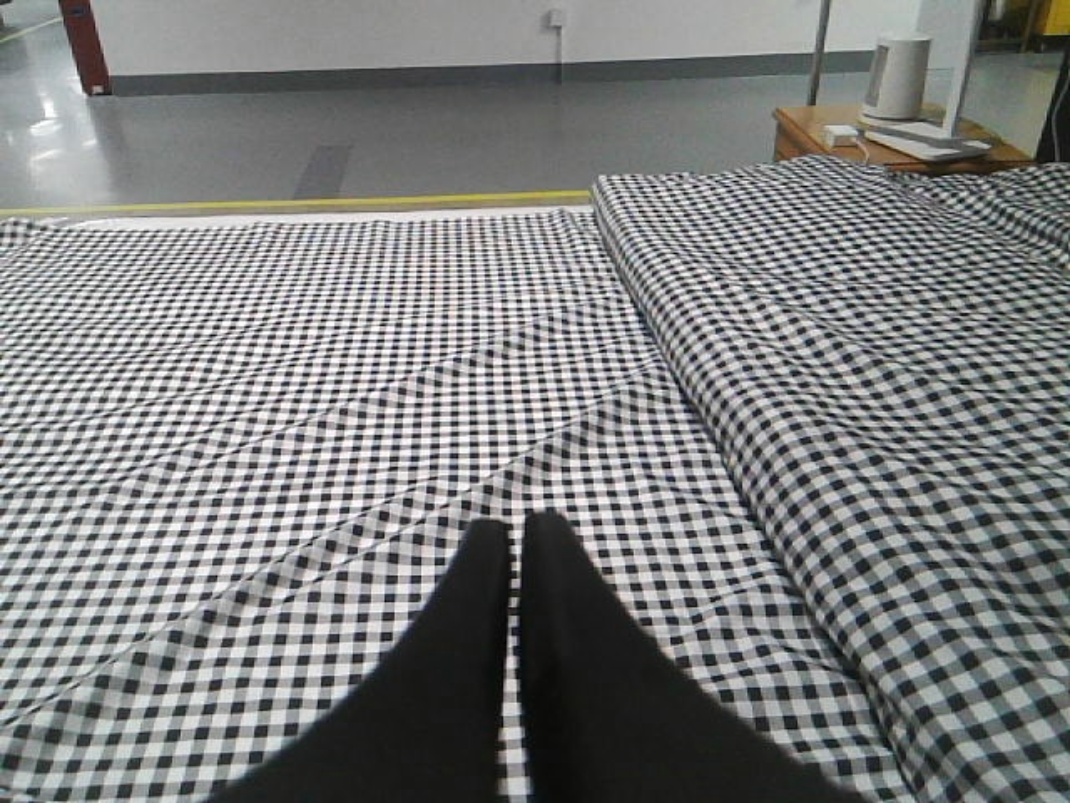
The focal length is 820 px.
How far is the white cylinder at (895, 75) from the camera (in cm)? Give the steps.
Physical size ≈ 10.9 cm
Opposite edges: (872, 71), (923, 80)
Size in pixels = sqrt((923 - 872)^2 + (80 - 71)^2) = 52 px
Depth = focal length * physical size / size in pixels = 820 * 10.9 / 52 = 171.9 cm
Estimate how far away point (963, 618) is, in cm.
55.2
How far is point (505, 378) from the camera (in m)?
0.995
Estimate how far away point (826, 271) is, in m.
1.046
